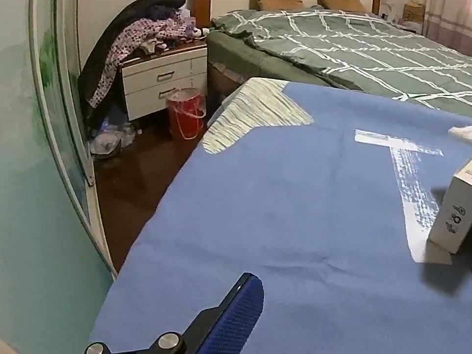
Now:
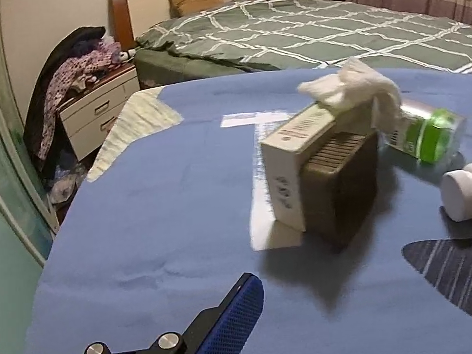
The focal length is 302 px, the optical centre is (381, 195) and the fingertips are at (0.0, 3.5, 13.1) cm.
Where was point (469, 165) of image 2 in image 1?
out of view
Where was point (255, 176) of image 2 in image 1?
[403, 197]
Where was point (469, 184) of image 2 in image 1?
out of view
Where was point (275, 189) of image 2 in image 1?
[448, 215]
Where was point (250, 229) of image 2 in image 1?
[407, 242]
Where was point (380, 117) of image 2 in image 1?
out of view
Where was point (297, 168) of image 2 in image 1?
out of view
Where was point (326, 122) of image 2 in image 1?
out of view
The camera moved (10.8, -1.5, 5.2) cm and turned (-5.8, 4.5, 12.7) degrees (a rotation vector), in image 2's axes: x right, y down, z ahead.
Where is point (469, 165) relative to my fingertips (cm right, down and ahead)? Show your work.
Same point in image 1: out of view, so can't triangulate
Estimated depth ≈ 23.0 cm
Right of the camera ≈ 7.0 cm
Down from the camera ≈ -2.3 cm
From the fingertips = (right, down, depth) − fingertips = (7.0, -2.3, 23.0) − (0.0, 3.5, 13.1) = (7.0, -5.8, 9.9) cm
Between the fingers? no
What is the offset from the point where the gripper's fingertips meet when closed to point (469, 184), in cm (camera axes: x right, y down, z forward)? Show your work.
Same point in image 1: out of view, so can't triangulate
Estimated depth ≈ 21.9 cm
Right of the camera ≈ 6.6 cm
Down from the camera ≈ -0.8 cm
From the fingertips = (right, down, depth) − fingertips = (6.6, -0.8, 21.9) − (0.0, 3.5, 13.1) = (6.6, -4.3, 8.8) cm
Between the fingers? no
